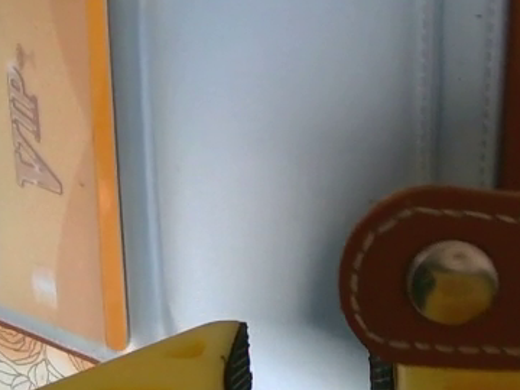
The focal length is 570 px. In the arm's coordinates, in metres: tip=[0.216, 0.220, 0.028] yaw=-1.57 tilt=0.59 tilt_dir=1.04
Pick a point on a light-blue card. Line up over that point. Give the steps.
Light-blue card: pixel (286, 146)
Going straight down, the gripper lands at: (325, 330)
Gap right in the picture ~ -0.006 m
Gap up in the picture ~ 0.032 m
Picture right, in the arm's axes = (cos(yaw), sin(yaw)) = (cos(-1.57), sin(-1.57)) = (0.001, -1.000)
Picture up, in the arm's axes = (-sin(yaw), cos(yaw)) = (1.000, 0.001)
Move = gap right * picture right + gap up * picture up = -0.006 * (0.001, -1.000) + 0.032 * (1.000, 0.001) = (0.032, 0.006) m
Goal = tip + move = (0.216, 0.220) + (0.032, 0.006) = (0.248, 0.226) m
Distance to move = sqrt(0.032**2 + 0.006**2) = 0.033 m
Lined up already (within 0.02 m)? 0.033 >= 0.02, so no
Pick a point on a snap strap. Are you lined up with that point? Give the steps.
Snap strap: pixel (473, 282)
Going straight down, the gripper lands at: (325, 330)
Gap right in the picture ~ 0.029 m
Gap up in the picture ~ 0.024 m
Picture right, in the arm's axes = (cos(yaw), sin(yaw)) = (cos(-1.57), sin(-1.57)) = (0.001, -1.000)
Picture up, in the arm's axes = (-sin(yaw), cos(yaw)) = (1.000, 0.001)
Move = gap right * picture right + gap up * picture up = 0.029 * (0.001, -1.000) + 0.024 * (1.000, 0.001) = (0.024, -0.029) m
Goal = tip + move = (0.216, 0.220) + (0.024, -0.029) = (0.240, 0.191) m
Distance to move = sqrt(0.024**2 + (-0.029)**2) = 0.038 m
Lined up (within 0.02 m)? 0.038 >= 0.02, so no
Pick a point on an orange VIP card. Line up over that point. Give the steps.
Orange VIP card: pixel (32, 146)
Going straight down, the gripper lands at: (325, 330)
Gap right in the picture ~ -0.074 m
Gap up in the picture ~ 0.027 m
Picture right, in the arm's axes = (cos(yaw), sin(yaw)) = (cos(-1.57), sin(-1.57)) = (0.001, -1.000)
Picture up, in the arm's axes = (-sin(yaw), cos(yaw)) = (1.000, 0.001)
Move = gap right * picture right + gap up * picture up = -0.074 * (0.001, -1.000) + 0.027 * (1.000, 0.001) = (0.027, 0.074) m
Goal = tip + move = (0.216, 0.220) + (0.027, 0.074) = (0.243, 0.294) m
Distance to move = sqrt(0.027**2 + 0.074**2) = 0.079 m
Lined up already (within 0.02 m)? 0.079 >= 0.02, so no
